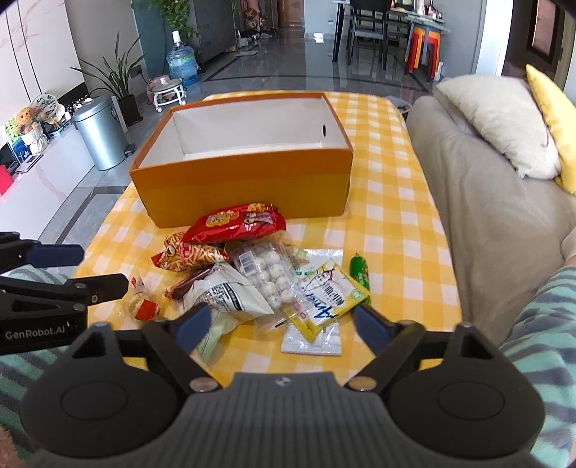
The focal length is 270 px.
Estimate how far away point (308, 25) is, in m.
3.492
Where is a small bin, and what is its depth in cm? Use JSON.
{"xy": [216, 142], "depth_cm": 51.0}
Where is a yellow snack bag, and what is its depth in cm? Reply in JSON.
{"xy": [331, 291], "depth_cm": 29.0}
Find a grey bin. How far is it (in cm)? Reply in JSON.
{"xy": [97, 122], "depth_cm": 107.0}
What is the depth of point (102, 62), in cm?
131.4
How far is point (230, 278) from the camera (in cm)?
27.3
